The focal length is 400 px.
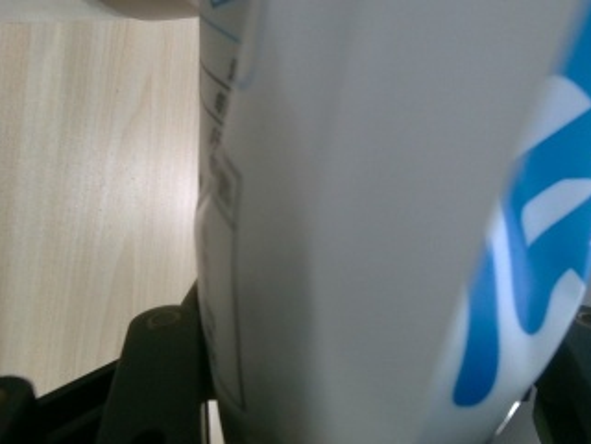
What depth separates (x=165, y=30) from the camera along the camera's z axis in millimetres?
222

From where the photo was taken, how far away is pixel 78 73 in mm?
167

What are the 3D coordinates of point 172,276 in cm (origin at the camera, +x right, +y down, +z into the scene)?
(-7.5, 3.3, 25.0)

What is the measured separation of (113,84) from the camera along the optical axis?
0.187m

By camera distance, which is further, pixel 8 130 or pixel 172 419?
pixel 8 130

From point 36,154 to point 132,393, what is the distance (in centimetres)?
12.4

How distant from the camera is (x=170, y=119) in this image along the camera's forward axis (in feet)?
0.771

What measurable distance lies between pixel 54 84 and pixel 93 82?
0.021 m

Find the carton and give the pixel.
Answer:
(368, 185)

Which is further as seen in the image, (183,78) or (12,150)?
(183,78)

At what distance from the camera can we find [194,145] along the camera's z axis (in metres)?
0.264

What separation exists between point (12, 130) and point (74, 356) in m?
0.096

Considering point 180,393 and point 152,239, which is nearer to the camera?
point 180,393

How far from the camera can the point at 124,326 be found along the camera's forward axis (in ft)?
0.684

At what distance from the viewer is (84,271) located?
17.9 cm

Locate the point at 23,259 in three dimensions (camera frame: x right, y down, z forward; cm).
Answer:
(-9.8, 1.4, 14.9)

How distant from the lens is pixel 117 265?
199 millimetres

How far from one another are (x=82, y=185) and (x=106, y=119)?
0.108ft
